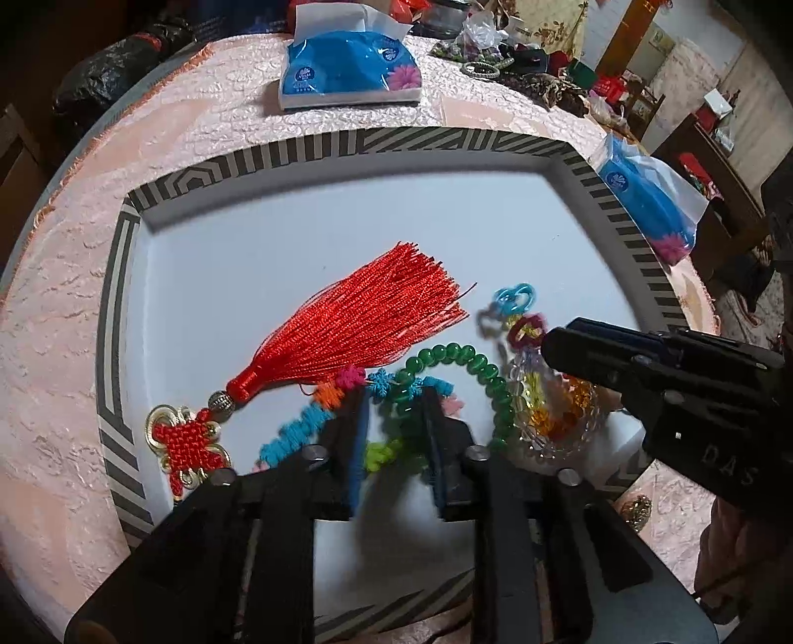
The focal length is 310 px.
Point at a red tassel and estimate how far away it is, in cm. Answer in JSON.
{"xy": [357, 327], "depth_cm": 13.9}
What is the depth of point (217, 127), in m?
0.20
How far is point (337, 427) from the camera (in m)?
0.09
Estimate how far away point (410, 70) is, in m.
0.21
